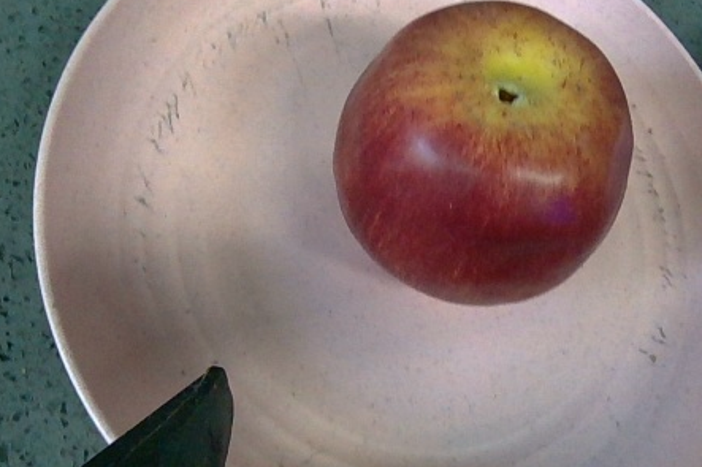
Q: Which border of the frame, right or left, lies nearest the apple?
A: right
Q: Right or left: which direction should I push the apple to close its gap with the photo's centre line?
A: left
